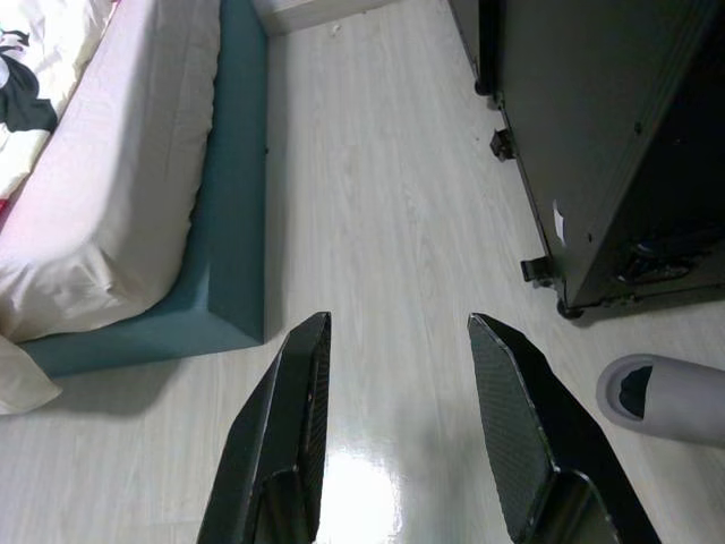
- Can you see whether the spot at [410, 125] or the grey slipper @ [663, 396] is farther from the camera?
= spot at [410, 125]
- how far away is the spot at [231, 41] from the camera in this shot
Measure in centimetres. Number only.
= 100
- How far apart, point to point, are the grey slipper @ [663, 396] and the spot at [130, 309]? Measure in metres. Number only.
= 0.75
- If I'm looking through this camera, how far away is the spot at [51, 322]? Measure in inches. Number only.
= 26
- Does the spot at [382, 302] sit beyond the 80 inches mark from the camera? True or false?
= False.
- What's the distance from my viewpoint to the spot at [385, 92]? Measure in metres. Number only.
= 1.08
